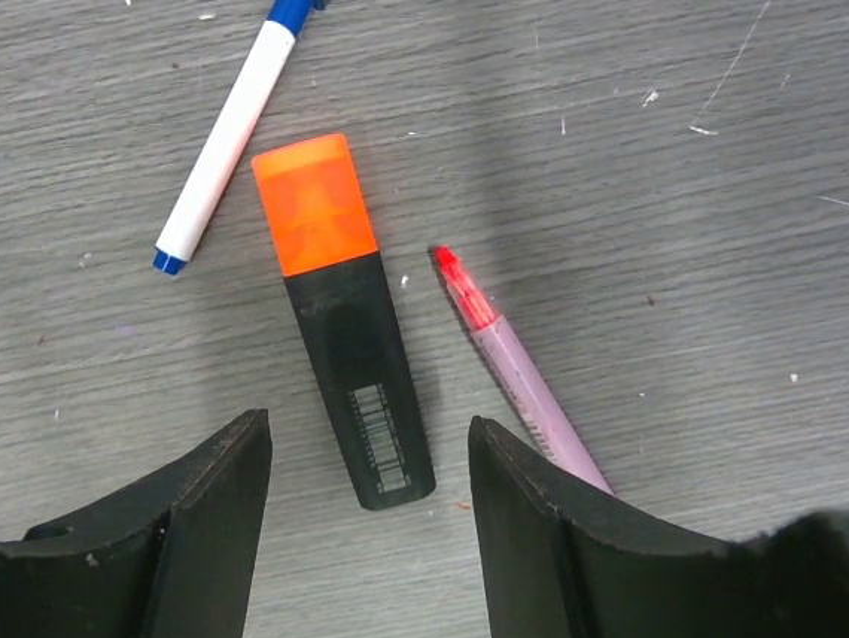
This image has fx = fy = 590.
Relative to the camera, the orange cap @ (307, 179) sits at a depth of 15 centimetres.
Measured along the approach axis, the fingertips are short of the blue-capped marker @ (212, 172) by 6 centimetres.
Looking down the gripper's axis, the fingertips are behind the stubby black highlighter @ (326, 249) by 4 centimetres.
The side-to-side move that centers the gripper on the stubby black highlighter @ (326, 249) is 1 centimetre to the left.
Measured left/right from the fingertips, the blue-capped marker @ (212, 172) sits 4 centimetres to the left.
